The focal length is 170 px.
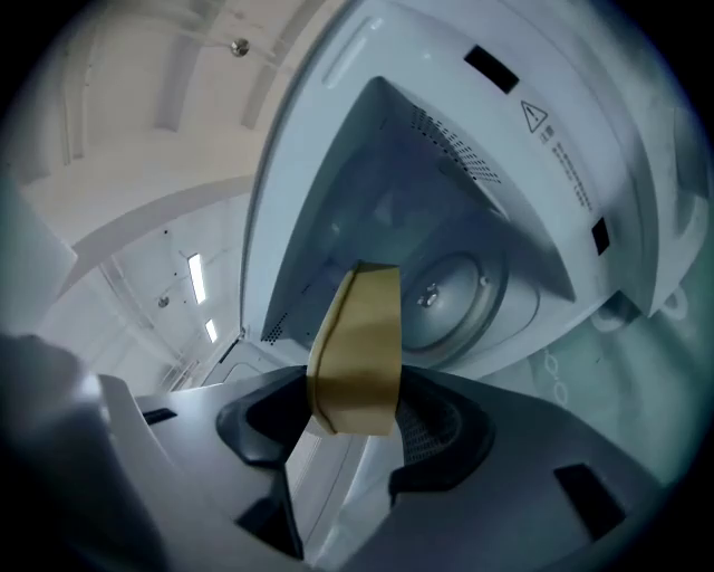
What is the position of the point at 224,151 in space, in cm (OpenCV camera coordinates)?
(-141.6, -141.7, 125.4)

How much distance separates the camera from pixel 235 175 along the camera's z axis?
1157mm

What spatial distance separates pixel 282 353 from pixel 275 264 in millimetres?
168

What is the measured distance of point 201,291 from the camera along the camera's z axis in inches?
96.00

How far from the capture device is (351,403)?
0.072 m

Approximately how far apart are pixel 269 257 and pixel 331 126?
89 millimetres

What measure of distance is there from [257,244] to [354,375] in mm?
103

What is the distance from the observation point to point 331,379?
75 millimetres

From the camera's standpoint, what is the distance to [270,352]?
8.53 inches

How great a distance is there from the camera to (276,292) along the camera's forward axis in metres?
0.149

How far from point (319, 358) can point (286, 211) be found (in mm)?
81

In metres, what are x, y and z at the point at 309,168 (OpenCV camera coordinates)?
(-0.023, -0.055, 0.071)

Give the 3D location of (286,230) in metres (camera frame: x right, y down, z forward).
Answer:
(-0.042, -0.032, 0.095)

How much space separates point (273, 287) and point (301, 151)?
0.334 ft

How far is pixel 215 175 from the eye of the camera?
1.016m

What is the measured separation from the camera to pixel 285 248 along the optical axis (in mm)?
104

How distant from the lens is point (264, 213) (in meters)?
0.090
